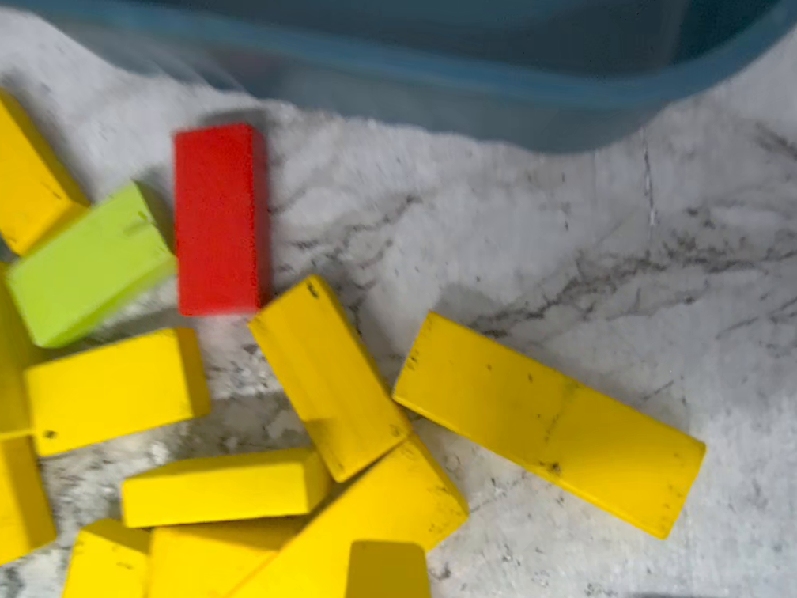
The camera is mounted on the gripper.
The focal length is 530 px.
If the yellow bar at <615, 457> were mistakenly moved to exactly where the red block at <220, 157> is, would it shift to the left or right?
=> left
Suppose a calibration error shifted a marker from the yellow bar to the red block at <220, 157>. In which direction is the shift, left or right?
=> left
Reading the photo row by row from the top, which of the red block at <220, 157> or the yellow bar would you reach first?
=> the red block
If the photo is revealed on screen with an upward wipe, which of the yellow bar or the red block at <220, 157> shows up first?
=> the yellow bar
